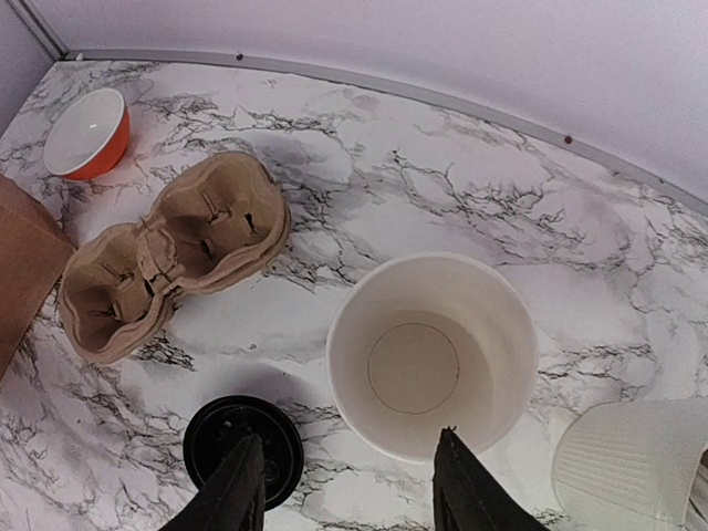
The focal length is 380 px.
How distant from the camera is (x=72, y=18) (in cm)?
43.0

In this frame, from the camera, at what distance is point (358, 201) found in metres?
0.332

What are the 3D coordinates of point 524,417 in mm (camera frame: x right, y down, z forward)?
(141, 122, 260)

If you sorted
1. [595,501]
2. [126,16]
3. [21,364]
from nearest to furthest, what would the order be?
1. [595,501]
2. [21,364]
3. [126,16]

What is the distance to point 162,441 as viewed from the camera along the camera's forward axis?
0.899 feet

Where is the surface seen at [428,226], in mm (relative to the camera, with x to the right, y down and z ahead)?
(72, -31, 320)

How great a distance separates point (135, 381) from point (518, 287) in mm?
341

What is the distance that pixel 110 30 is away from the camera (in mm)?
445

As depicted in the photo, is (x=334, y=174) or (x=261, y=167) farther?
(x=334, y=174)

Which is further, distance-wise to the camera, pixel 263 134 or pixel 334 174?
pixel 263 134

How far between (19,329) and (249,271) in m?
0.298

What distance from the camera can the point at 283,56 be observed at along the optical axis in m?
0.417

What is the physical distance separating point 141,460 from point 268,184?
0.261 metres

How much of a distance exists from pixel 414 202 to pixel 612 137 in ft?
0.798

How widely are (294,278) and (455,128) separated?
213 millimetres

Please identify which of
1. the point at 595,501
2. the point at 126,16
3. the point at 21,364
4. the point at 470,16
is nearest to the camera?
the point at 595,501

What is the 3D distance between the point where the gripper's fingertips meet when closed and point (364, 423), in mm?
59

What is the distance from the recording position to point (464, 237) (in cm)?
31.4

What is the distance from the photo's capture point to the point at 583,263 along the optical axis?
0.973 feet

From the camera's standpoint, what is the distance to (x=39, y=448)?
274 millimetres

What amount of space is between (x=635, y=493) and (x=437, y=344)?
16.0cm

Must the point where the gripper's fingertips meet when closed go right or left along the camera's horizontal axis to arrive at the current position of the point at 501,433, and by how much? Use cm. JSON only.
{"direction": "right", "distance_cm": 6.0}

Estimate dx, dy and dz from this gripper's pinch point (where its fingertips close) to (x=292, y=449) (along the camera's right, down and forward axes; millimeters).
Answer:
(-38, 79, 150)

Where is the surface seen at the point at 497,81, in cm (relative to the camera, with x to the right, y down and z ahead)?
(15.6, -18.5, 33.9)

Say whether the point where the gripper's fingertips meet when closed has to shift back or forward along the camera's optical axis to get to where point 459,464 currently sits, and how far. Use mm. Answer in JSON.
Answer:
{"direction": "back", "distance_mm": 18}

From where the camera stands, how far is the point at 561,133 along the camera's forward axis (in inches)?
13.65

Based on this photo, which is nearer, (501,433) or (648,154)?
(501,433)
